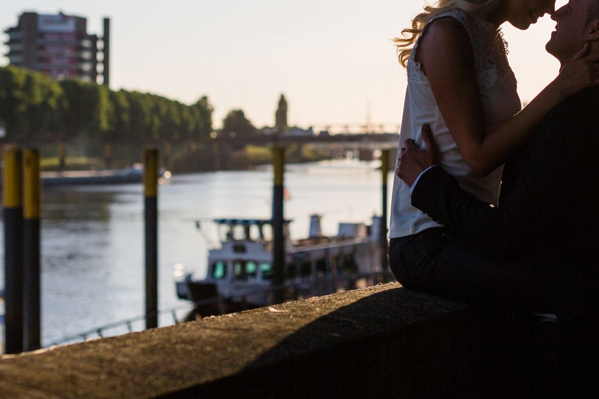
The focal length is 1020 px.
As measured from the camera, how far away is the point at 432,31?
2065 mm

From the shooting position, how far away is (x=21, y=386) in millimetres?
1255

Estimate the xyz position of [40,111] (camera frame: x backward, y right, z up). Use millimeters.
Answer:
(-79008, -19875, 6816)

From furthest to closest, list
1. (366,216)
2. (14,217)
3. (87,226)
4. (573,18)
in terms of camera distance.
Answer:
(366,216) → (87,226) → (14,217) → (573,18)

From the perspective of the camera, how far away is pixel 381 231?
3081 cm

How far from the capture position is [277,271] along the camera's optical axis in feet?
79.0

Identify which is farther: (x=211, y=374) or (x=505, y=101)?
(x=505, y=101)

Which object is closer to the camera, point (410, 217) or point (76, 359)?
point (76, 359)

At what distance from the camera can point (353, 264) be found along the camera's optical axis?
3086 centimetres

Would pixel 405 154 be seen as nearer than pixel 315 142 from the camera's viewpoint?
Yes

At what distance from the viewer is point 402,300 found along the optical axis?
2047mm

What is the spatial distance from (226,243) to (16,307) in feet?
41.1

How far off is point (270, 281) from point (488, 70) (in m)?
25.2

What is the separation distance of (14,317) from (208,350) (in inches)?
611

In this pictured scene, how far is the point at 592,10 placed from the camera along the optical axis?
1946 millimetres

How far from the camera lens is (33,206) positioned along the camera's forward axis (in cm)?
1823

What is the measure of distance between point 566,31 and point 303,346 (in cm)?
86

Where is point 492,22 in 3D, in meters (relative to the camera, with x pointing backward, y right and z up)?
(-2.15, 0.41, 0.38)

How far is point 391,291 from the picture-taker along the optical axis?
7.15 ft

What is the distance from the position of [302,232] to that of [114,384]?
47.2 metres

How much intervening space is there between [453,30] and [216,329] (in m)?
0.79

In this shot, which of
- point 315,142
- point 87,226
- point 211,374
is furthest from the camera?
point 315,142

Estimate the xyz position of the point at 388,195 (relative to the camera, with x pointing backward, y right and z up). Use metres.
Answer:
(-35.63, 3.10, 0.16)
